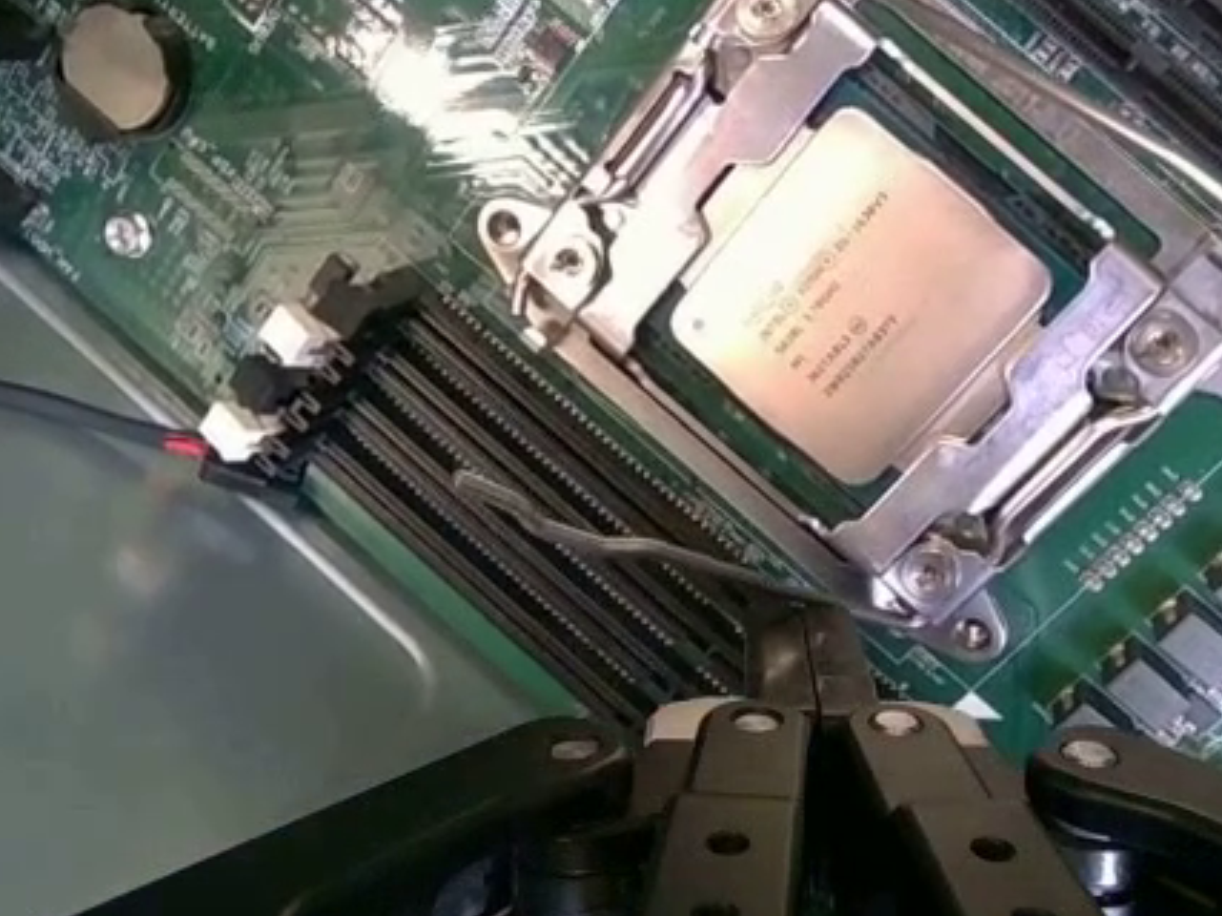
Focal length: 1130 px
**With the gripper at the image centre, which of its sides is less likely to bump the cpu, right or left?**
left

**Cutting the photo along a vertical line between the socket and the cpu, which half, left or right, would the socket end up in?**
right

